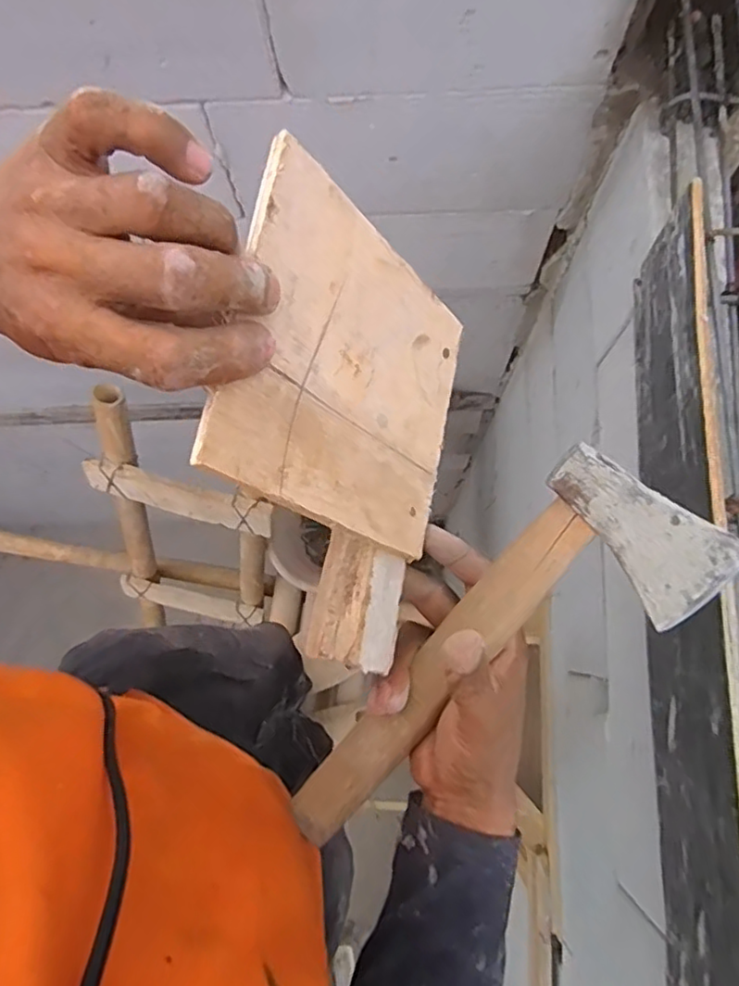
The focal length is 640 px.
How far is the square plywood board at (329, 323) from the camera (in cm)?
31.3
